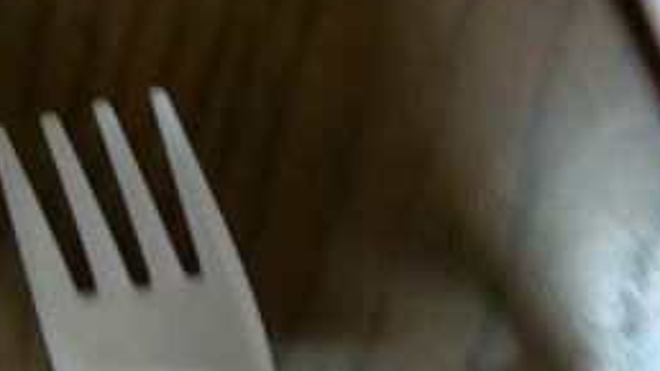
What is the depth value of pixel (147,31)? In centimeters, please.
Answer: 9 cm
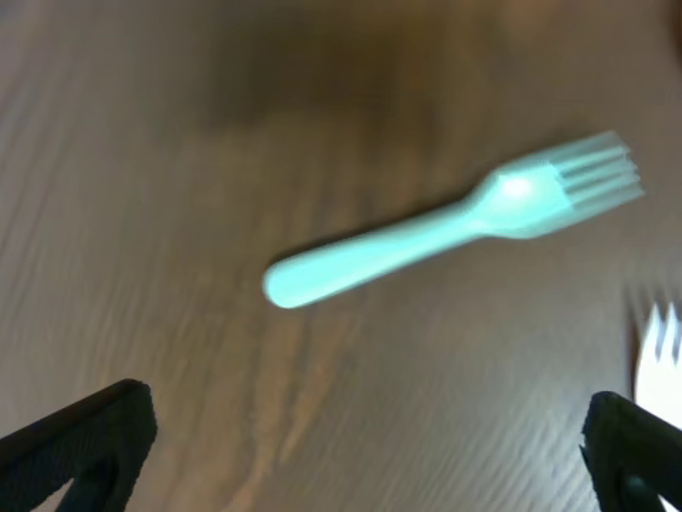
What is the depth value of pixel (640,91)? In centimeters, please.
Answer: 16 cm
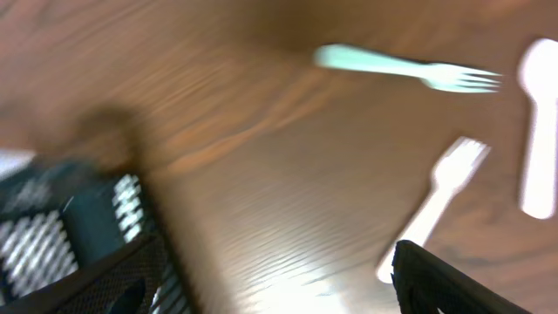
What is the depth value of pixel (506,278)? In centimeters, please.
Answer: 27 cm
